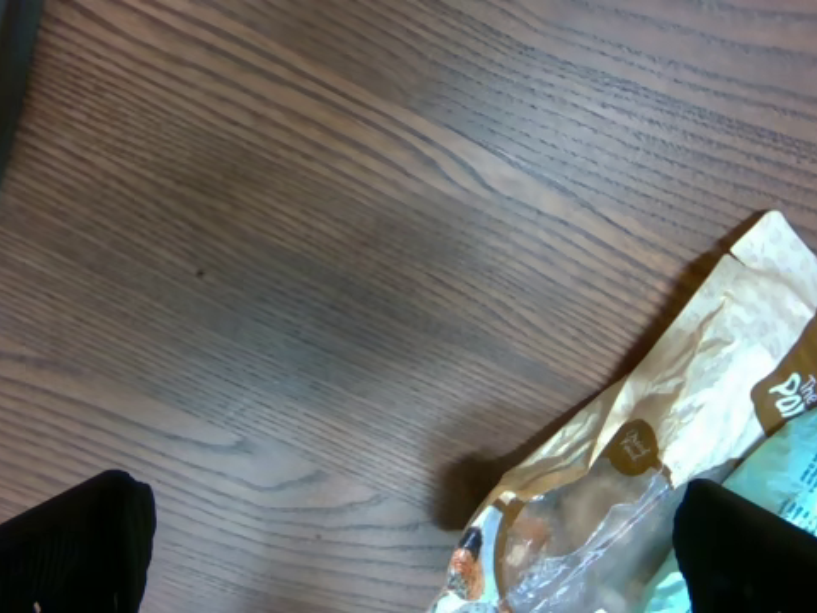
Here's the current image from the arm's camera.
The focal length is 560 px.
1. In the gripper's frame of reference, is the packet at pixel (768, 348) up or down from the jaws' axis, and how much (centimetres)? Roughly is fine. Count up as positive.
-4
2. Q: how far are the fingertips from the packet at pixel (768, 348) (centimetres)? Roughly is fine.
19
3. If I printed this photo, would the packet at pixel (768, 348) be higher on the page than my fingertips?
yes
